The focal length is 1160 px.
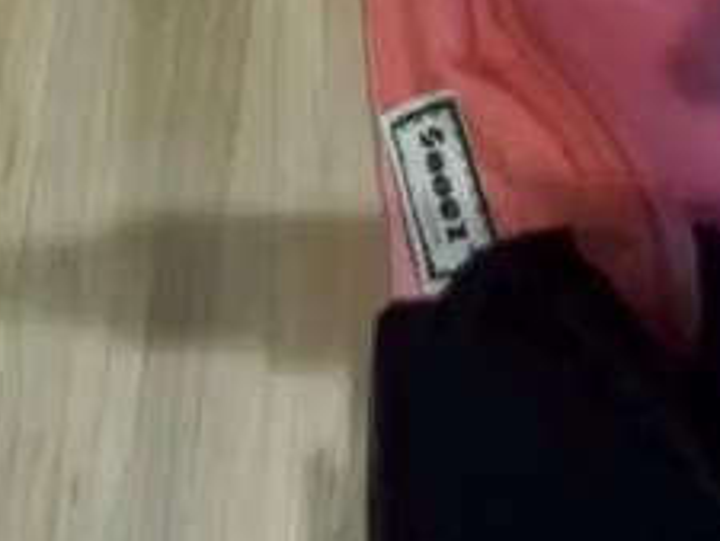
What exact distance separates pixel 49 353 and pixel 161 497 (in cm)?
4.1

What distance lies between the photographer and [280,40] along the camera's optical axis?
0.266 meters

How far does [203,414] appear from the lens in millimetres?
262

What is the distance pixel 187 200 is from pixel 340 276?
3.9 centimetres

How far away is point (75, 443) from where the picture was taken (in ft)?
0.862

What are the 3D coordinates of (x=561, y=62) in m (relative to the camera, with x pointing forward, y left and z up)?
(0.190, -0.033, 0.034)

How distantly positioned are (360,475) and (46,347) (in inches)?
2.99

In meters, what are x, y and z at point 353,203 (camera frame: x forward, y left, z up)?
(0.264, 0.001, 0.015)

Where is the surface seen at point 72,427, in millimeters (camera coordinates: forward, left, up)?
(263, 64, -35)

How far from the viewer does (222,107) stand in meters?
0.266

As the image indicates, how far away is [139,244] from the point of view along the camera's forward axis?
0.869ft

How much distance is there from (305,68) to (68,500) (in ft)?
0.361

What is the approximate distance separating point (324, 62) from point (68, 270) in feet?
0.247

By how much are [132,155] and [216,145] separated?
0.019 m

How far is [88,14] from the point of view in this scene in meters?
0.268

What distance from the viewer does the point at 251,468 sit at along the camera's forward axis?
26.1cm

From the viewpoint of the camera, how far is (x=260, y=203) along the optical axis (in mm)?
264

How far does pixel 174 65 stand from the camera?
26.7cm
